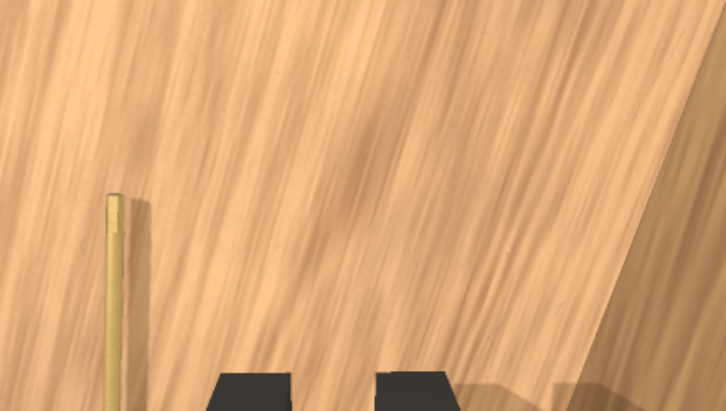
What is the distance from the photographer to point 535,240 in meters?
0.195

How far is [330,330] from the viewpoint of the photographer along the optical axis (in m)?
0.195

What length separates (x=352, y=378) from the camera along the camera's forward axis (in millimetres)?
198

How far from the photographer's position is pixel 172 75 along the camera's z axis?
18.0 centimetres

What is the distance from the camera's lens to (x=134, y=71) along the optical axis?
0.179 metres

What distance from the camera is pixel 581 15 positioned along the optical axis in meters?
0.186

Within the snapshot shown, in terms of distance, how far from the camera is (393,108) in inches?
7.32
